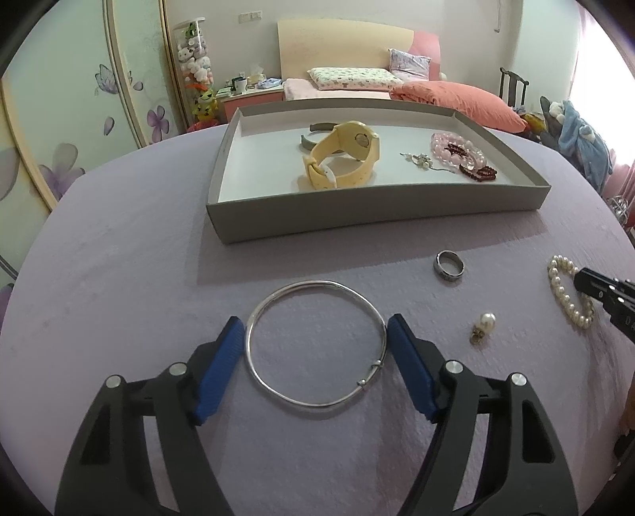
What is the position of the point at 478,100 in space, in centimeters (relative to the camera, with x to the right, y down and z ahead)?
(84.6, -83.4, 85.6)

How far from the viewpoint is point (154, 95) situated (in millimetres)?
1074

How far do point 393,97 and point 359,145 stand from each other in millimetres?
1437

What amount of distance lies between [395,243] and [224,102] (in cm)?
184.4

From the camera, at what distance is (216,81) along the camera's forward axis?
1.482 metres

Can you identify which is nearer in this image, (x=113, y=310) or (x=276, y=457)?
(x=276, y=457)

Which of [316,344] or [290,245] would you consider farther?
[290,245]

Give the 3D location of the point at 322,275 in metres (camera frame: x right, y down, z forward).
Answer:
(0.003, 0.009, 0.143)

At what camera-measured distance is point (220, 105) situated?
147.9cm

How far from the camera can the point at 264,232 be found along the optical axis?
0.156m

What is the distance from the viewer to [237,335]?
10.7 centimetres

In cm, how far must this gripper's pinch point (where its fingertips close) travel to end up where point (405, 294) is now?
5.4

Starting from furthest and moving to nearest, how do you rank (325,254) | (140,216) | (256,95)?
1. (256,95)
2. (140,216)
3. (325,254)

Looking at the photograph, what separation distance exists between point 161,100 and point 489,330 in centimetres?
199.9

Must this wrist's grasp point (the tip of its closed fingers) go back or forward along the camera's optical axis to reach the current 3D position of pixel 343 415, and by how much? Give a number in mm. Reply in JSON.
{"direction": "back", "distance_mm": 35}

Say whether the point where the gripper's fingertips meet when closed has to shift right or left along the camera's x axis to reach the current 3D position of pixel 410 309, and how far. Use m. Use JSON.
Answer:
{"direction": "right", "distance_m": 0.053}

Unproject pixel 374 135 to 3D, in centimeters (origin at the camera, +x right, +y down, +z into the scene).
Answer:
(4.8, -10.5, 18.4)

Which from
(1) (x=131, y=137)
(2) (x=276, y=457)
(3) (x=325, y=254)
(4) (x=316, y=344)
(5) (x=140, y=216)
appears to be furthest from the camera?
(1) (x=131, y=137)

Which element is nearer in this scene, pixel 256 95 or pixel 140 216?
pixel 140 216

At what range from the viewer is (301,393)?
0.103m

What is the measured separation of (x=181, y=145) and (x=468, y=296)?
14.49 inches

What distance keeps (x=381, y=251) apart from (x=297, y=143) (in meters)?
0.166

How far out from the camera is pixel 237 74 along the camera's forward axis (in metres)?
1.495

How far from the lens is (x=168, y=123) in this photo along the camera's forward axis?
4.412 ft

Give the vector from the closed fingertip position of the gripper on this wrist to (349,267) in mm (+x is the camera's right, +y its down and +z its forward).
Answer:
(20, -30, 16)

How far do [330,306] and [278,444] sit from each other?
78 mm

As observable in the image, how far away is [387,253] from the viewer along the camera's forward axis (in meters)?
0.153
